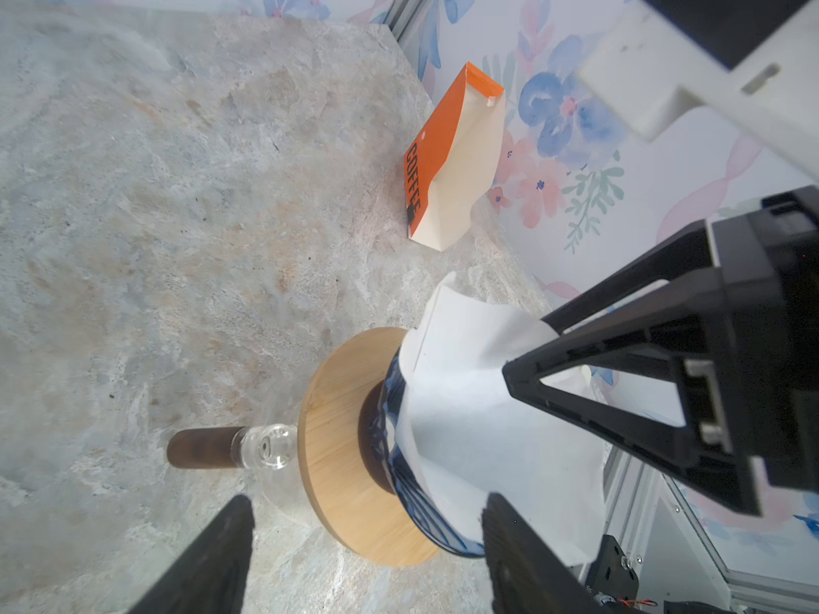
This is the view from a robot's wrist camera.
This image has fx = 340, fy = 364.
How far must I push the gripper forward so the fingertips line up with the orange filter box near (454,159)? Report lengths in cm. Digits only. 33.0
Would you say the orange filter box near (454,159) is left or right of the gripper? right
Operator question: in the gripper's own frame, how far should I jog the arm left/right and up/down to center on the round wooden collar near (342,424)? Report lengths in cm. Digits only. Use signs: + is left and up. [1.2, -4.2]
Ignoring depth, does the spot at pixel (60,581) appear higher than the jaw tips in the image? no
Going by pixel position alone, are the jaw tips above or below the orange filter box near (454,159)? below
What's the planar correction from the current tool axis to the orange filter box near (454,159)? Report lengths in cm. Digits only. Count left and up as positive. [-9.4, 6.2]
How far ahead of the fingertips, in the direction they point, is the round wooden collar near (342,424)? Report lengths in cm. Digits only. 7.7
